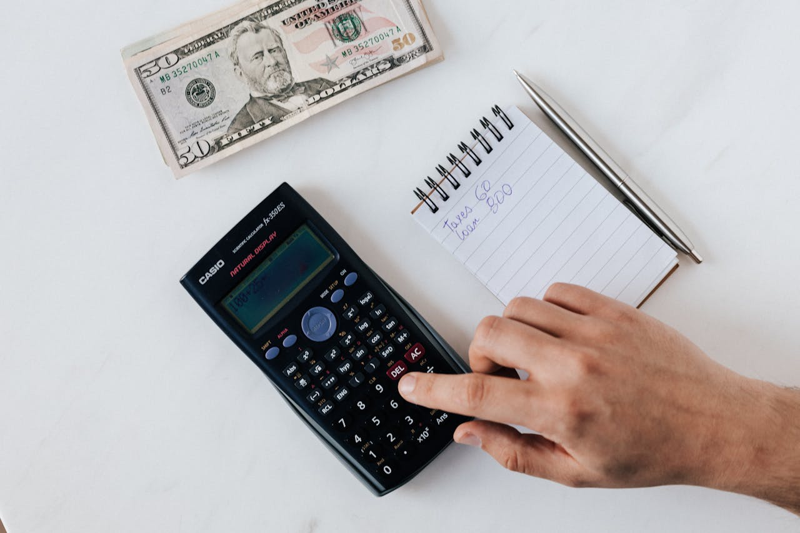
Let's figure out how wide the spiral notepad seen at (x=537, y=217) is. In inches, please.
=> 3.4 in.
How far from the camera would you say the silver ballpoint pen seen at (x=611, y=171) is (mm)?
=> 519 mm.
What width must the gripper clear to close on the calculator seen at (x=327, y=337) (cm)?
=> 8.1 cm.
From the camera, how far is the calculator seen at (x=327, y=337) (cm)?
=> 51.1 cm.
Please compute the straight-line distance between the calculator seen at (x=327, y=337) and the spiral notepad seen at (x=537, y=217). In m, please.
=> 0.131 m.
